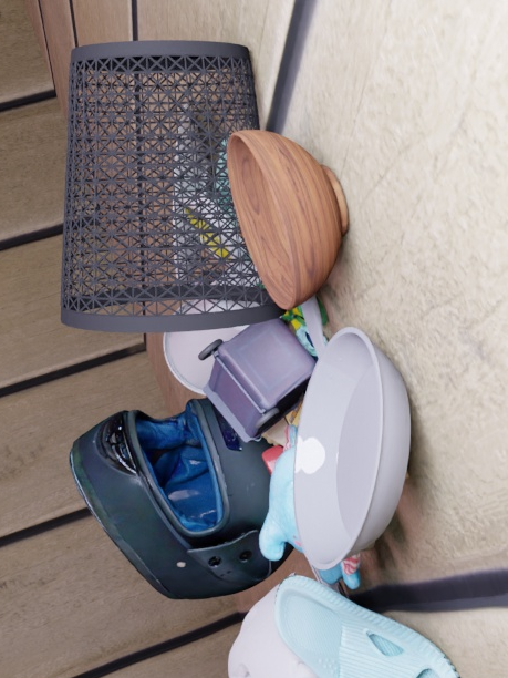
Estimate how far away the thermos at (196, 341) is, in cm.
120.8
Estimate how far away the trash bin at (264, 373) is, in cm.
105.9
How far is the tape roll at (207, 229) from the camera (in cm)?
113.3
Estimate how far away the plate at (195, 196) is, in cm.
125.1
